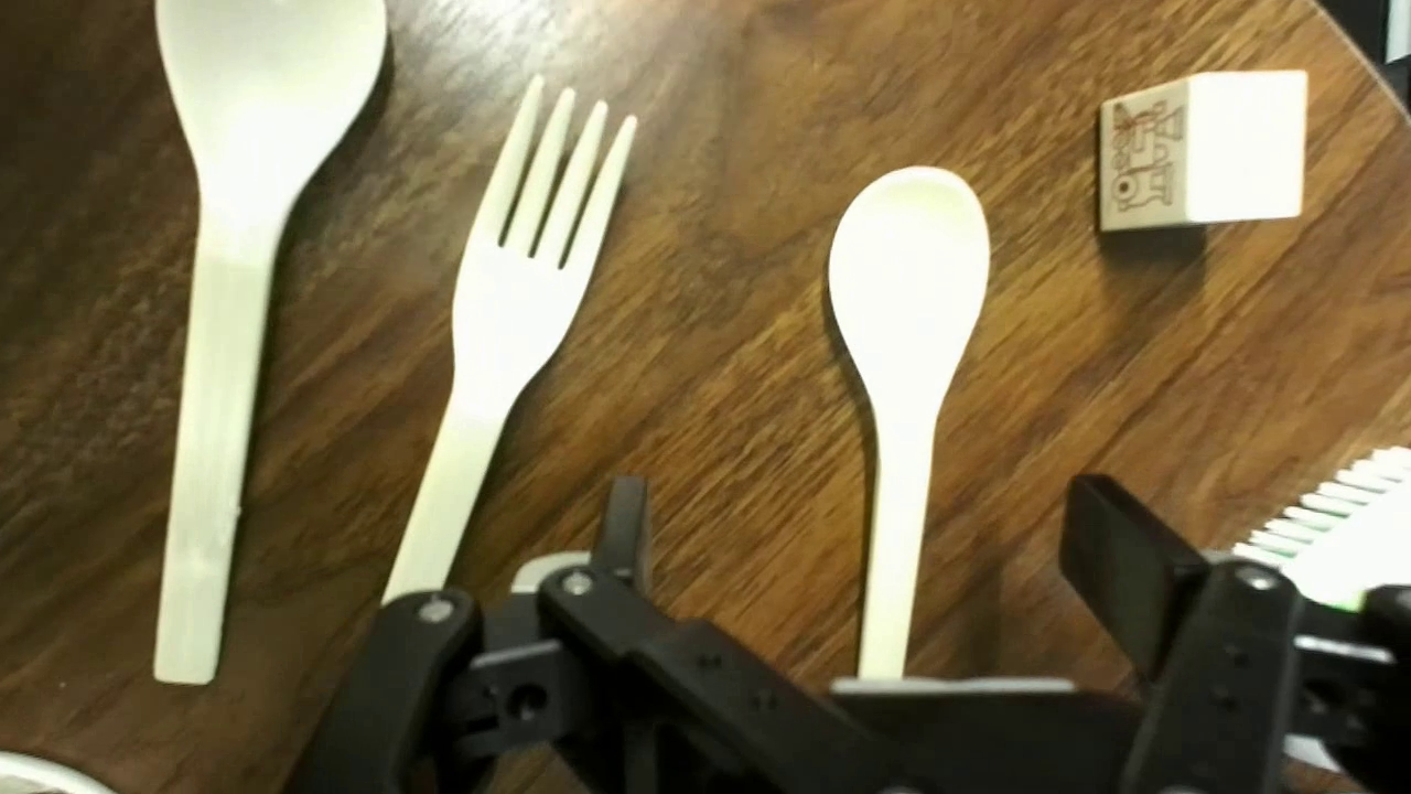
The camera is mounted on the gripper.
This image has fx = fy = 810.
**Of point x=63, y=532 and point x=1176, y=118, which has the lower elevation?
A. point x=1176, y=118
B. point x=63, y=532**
B. point x=63, y=532

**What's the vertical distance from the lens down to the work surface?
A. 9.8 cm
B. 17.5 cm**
B. 17.5 cm

